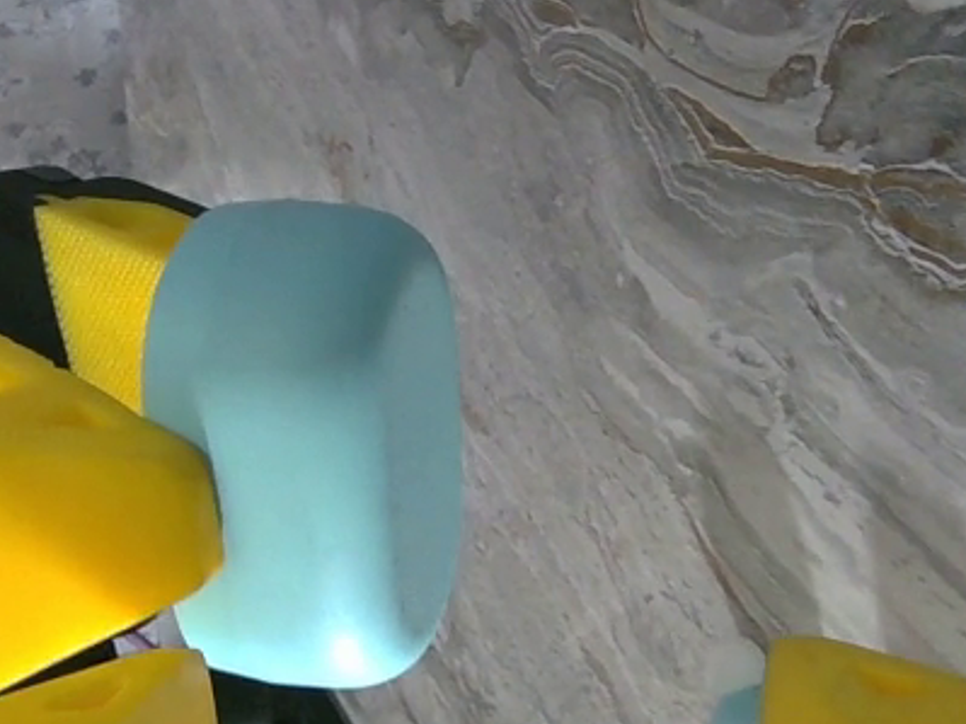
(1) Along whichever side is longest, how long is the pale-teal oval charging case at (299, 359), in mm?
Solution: 53 mm.
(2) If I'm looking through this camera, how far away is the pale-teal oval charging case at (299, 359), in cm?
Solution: 9.2 cm.
